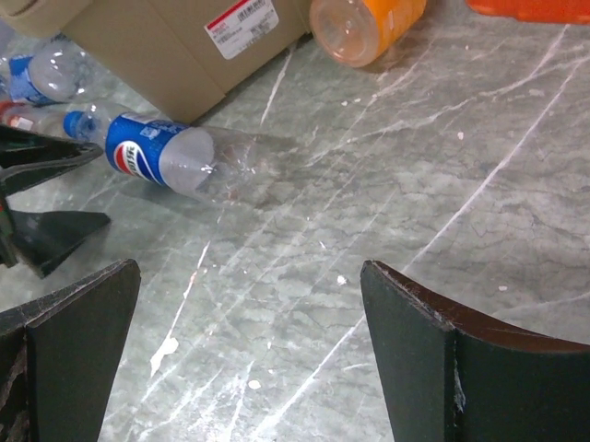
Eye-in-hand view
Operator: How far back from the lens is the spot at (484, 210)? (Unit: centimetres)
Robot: approximately 26.6 cm
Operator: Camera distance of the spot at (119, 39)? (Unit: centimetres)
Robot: approximately 26.6 cm
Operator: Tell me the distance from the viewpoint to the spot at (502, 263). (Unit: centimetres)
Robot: approximately 25.2 cm
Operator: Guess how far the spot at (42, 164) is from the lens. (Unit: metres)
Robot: approximately 0.269 m
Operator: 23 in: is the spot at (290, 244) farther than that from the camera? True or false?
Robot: false
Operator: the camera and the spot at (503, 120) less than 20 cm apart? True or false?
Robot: false
